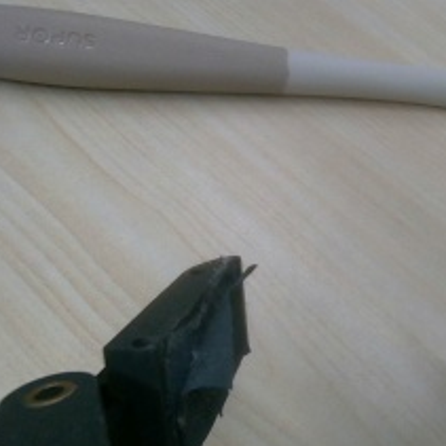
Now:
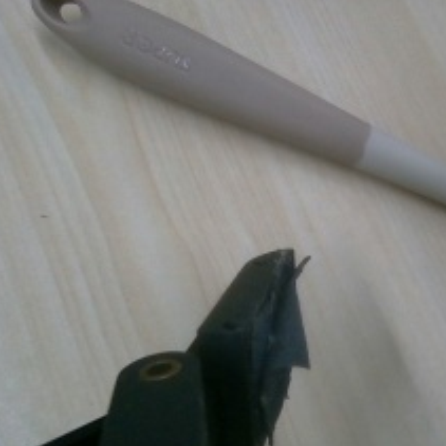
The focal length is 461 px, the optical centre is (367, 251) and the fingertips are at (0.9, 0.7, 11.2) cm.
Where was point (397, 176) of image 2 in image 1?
[327, 86]
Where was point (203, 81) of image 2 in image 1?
[112, 54]
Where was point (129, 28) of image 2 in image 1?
[20, 25]
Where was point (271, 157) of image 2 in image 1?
[204, 111]
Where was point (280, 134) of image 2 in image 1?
[204, 83]
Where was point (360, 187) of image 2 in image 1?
[297, 110]
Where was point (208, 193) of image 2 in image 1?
[154, 156]
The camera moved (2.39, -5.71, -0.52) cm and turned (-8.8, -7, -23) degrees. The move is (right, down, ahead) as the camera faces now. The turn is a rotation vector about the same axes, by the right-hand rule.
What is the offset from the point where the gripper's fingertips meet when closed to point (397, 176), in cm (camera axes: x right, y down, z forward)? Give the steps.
Match in image 1: (327, 86)
Lens distortion: small
With the camera's turn undone = (327, 86) rotated by (8.8, 7, 23) degrees = (469, 10)
Shift in y = 10 - 176 = -166 px
Pixels from centre = 10 - 251 = -241 px
Depth = (focal length * move down - pixels from centre * move ahead) / shift = (461 * (-5.71) - (-241) * (-0.52)) / (-166) = (-2632.31 - 125.32) / (-166) = -2757.63 / (-166) = 16.6 cm
Right of the camera = (x - centre x) * depth / focal length = (397 - 367) * 16.6 / 461 = 1.1 cm
Down from the camera = (y - centre y) * depth / focal length = (176 - 251) * 16.6 / 461 = -2.7 cm
Offset = (right, down, depth) - fingertips = (1.1, -2.7, 16.6) - (0.9, 0.7, 11.2) = (0.2, -3.4, 5.4) cm
Would the fingertips close on that exact spot? no
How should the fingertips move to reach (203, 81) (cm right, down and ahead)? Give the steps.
Match in image 1: (112, 54)
Lens distortion: small
With the camera's turn undone = (112, 54) rotated by (8.8, 7, 23) degrees = (273, -102)
Shift in y = -102 - 81 = -183 px
Pixels from centre = -102 - 251 = -353 px
Depth = (focal length * move down - pixels from centre * move ahead) / shift = (461 * (-5.71) - (-353) * (-0.52)) / (-183) = (-2632.31 - 183.56) / (-183) = -2815.87 / (-183) = 15.4 cm
Right of the camera = (x - centre x) * depth / focal length = (203 - 367) * 15.4 / 461 = -5.5 cm
Down from the camera = (y - centre y) * depth / focal length = (81 - 251) * 15.4 / 461 = -5.7 cm
Offset = (right, down, depth) - fingertips = (-5.5, -5.7, 15.4) - (0.9, 0.7, 11.2) = (-6.4, -6.4, 4.2) cm
Would the fingertips close on that exact spot? no
